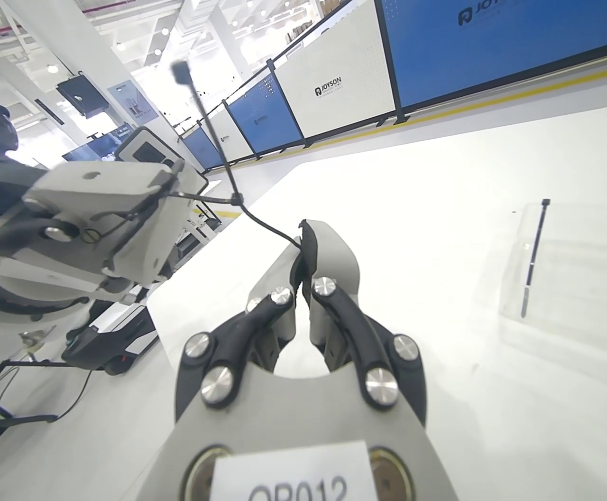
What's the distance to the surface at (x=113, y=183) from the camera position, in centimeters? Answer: Looks like 8.8 centimeters.
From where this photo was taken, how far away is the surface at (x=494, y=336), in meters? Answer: Maybe 0.164 meters.
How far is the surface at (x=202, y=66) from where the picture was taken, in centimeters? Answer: 400.4 centimeters from the camera.
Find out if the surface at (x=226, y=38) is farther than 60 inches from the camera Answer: yes
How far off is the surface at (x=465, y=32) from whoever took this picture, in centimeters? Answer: Its depth is about 150.1 centimeters.
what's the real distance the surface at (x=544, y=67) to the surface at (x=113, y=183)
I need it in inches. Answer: They're about 93.3 inches apart.
